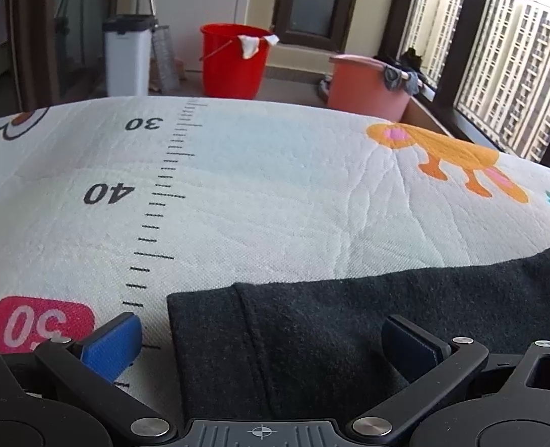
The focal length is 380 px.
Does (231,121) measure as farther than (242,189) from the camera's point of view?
Yes

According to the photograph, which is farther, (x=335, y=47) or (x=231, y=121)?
(x=335, y=47)

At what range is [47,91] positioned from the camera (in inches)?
42.23

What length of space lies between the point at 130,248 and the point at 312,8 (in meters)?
2.082

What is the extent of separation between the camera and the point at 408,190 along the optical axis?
0.295 m

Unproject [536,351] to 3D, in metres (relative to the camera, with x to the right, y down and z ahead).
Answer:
(0.070, 0.034, 0.079)

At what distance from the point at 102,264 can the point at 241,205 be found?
0.094m

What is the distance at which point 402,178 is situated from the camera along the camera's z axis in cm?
31.0

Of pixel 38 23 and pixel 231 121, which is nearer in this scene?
pixel 231 121

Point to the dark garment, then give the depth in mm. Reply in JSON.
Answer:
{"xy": [359, 337], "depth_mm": 149}

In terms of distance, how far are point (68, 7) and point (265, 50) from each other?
3.389 feet

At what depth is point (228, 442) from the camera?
5.8 centimetres

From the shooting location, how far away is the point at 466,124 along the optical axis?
4.376ft

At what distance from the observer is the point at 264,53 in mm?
1585

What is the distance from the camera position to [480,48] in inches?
50.25

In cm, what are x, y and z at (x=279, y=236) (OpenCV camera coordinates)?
(0.3, 0.7, 22.0)

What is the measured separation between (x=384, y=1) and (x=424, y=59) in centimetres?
46.1

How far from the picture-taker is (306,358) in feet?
0.461
